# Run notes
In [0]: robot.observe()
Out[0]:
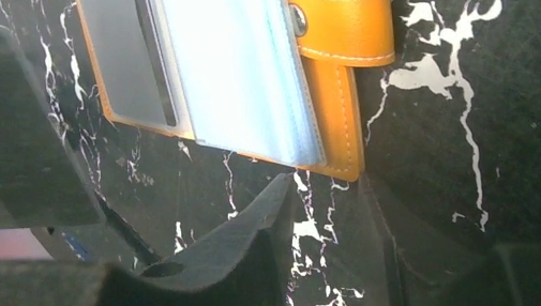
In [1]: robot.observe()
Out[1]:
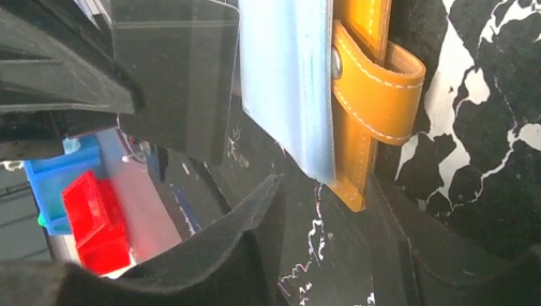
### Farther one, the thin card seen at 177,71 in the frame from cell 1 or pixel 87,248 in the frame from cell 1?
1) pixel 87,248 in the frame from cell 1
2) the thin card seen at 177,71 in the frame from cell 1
1) pixel 87,248 in the frame from cell 1

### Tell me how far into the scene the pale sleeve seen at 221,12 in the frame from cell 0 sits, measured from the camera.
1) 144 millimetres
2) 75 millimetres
1) 144 millimetres

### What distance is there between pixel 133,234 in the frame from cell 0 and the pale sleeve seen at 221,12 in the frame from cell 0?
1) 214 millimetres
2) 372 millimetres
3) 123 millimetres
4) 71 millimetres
1) 214 millimetres

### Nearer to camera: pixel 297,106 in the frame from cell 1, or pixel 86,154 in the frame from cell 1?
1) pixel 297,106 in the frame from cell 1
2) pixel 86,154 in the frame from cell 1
1) pixel 297,106 in the frame from cell 1

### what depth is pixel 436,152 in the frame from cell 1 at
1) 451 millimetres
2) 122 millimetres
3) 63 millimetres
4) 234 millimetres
2) 122 millimetres

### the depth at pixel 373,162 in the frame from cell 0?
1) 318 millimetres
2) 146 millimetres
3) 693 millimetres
2) 146 millimetres

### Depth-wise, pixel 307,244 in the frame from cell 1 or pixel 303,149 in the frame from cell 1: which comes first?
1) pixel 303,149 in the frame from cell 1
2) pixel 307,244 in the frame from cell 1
1) pixel 303,149 in the frame from cell 1

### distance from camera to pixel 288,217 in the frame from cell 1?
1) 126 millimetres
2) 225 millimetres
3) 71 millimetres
2) 225 millimetres

